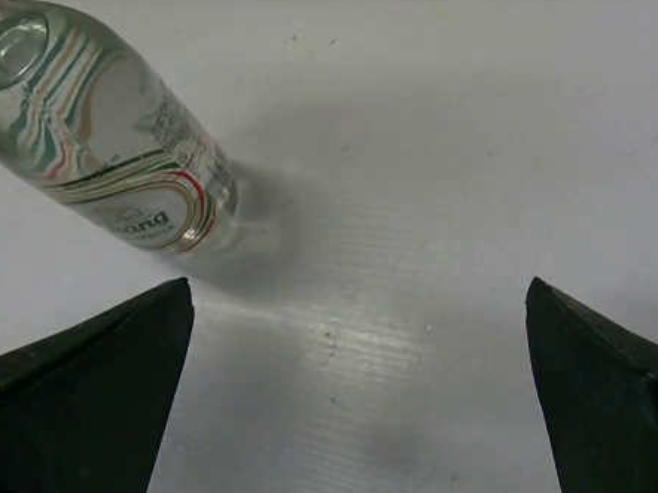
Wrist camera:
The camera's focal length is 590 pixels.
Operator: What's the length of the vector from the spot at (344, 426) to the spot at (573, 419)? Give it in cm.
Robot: Approximately 16.1 cm
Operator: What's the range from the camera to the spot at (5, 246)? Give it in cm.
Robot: Approximately 34.1 cm
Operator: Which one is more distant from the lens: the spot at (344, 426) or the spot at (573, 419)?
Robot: The spot at (344, 426)
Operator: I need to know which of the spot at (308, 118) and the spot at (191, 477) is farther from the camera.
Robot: The spot at (308, 118)
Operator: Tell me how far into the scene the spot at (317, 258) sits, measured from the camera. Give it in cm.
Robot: Approximately 28.6 cm
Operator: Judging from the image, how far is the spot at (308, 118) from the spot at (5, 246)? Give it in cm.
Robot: Approximately 18.5 cm
